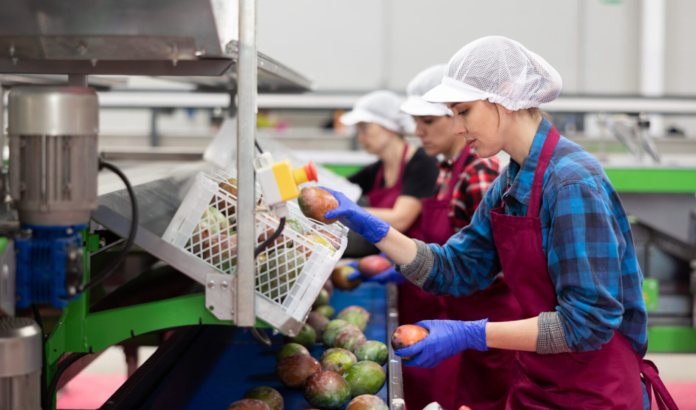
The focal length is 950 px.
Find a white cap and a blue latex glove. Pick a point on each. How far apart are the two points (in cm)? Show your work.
White cap: pixel (497, 76), depth ≈ 230.6 cm
Blue latex glove: pixel (445, 342), depth ≈ 230.8 cm
Gap in the image plane ≈ 66.0 cm
Depth gap = 230.8 - 230.6 = 0.2 cm
Straight-line distance = √(gap in the image plane² + depth gap²) = √(66.0² + 0.2²) = 66.0 cm
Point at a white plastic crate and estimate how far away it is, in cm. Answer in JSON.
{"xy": [274, 264], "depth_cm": 220.0}
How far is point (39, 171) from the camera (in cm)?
192.0
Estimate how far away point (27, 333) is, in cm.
195.2
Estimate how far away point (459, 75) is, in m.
2.345
